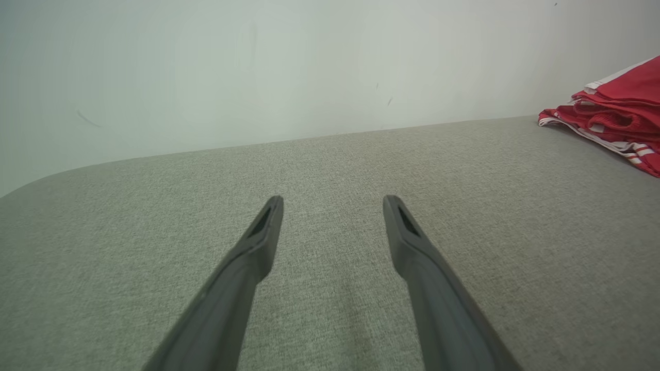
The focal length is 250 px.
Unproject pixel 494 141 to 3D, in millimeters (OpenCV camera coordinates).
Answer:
(212, -48, 321)

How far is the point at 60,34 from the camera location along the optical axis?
328 mm

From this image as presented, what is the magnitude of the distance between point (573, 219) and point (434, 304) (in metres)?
0.219

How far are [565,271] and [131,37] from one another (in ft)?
1.816

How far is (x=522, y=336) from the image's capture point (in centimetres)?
13.0

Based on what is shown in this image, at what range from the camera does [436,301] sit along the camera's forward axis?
0.209 ft

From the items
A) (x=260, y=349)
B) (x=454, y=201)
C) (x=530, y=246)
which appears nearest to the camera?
(x=260, y=349)

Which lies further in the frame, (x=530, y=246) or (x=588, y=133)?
(x=588, y=133)

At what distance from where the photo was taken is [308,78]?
44.4 centimetres

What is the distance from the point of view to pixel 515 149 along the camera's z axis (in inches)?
11.84

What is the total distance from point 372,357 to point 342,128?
16.93 inches

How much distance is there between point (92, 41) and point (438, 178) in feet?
1.632

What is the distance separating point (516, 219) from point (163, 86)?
49.1 centimetres

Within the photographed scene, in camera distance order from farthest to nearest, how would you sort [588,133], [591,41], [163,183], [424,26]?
[591,41], [424,26], [588,133], [163,183]

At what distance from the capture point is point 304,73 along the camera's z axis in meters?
0.438

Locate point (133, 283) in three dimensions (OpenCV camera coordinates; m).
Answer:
(-0.123, 0.066, 0.154)

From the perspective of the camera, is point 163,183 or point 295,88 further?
point 295,88

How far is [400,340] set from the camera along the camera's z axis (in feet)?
0.419

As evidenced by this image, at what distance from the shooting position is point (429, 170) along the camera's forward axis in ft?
0.841

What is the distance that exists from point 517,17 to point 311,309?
2.122 feet

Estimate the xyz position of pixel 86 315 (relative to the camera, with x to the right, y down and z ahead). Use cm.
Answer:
(-14.0, 7.9, 13.7)

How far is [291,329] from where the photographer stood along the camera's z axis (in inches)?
5.22

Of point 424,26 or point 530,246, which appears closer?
point 530,246
